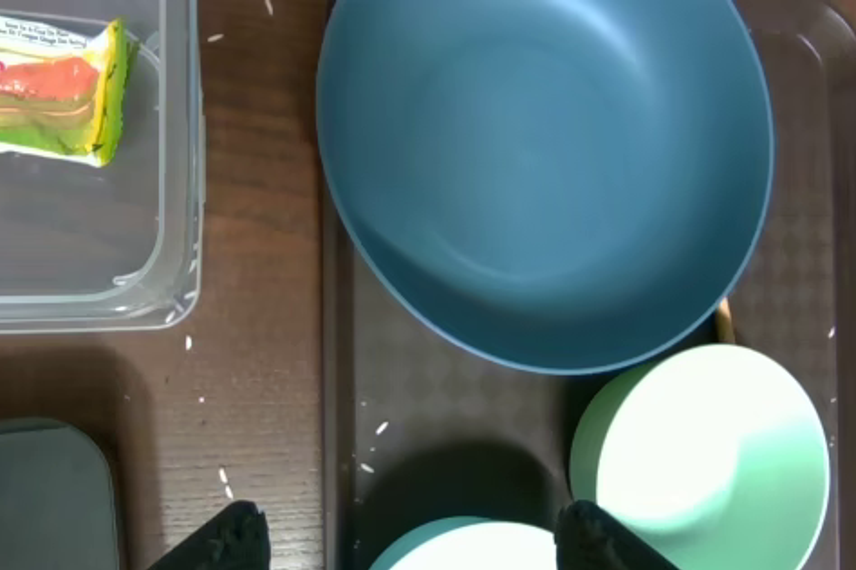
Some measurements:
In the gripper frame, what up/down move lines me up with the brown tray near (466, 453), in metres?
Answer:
0.102 metres down.
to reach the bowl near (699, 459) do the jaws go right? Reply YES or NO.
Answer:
YES.
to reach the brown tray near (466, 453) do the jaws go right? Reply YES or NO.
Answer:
YES.
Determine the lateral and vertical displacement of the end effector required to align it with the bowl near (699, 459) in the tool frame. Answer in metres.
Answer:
0.151 metres right, 0.122 metres down.
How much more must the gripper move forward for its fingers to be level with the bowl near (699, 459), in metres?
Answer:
Approx. 0.170 metres.
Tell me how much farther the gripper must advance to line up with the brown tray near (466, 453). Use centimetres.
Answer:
Approx. 14.9 centimetres.
